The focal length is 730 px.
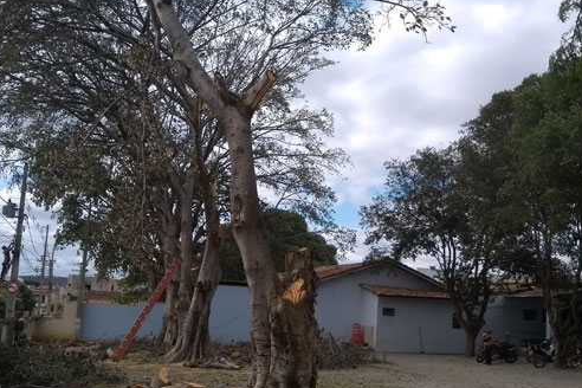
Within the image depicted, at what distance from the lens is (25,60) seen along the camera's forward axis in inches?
667

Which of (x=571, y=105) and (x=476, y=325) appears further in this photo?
(x=476, y=325)

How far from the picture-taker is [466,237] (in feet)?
99.0

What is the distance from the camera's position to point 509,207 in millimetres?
24531

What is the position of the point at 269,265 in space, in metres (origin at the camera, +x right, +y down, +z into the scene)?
(-0.31, 1.04, 10.54)

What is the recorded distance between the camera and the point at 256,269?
10.5 metres

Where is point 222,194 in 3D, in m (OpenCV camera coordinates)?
(-2.50, 0.03, 27.01)

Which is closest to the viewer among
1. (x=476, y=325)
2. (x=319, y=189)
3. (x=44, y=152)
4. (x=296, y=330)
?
(x=296, y=330)

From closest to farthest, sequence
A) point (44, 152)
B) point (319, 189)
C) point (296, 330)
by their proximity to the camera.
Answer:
point (296, 330) < point (44, 152) < point (319, 189)

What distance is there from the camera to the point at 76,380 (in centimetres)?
1495

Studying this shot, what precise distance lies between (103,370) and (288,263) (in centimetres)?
820

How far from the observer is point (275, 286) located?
10413 mm

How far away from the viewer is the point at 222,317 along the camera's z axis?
109 ft

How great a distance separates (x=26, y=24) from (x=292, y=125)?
10.5 meters

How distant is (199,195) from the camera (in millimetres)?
26259

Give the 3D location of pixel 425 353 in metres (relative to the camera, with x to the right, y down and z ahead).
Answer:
(6.48, 7.68, 34.79)

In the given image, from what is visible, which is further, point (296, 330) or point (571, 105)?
point (571, 105)

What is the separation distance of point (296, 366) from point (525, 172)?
14909 millimetres

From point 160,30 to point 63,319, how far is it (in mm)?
21836

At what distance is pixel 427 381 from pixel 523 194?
26.4ft

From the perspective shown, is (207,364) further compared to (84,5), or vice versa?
(207,364)

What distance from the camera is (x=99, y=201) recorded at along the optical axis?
68.1 feet

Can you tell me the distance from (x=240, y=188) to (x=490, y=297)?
88.0 ft
